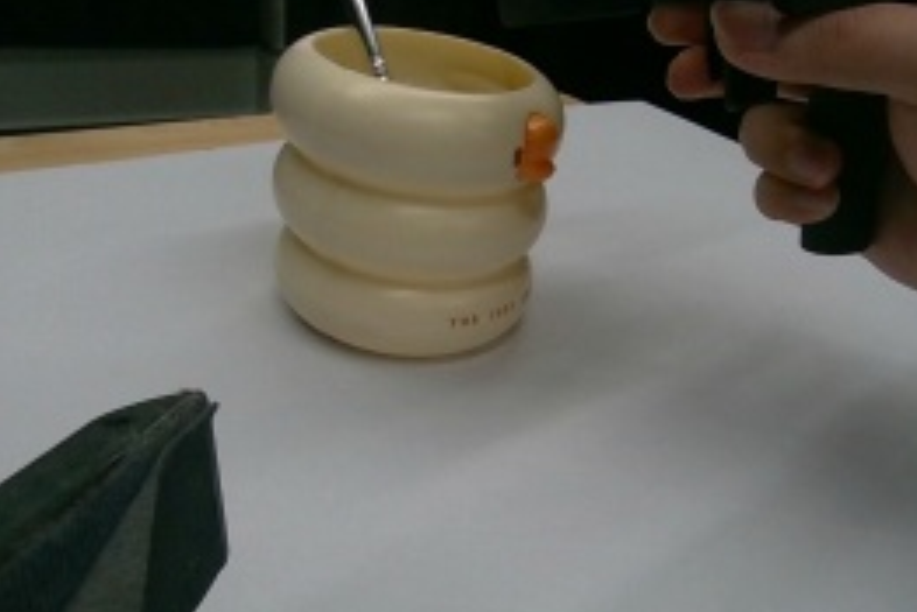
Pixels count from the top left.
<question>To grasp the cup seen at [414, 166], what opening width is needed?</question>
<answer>9.5 cm.</answer>
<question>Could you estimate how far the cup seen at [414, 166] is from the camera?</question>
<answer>23.9 cm.</answer>
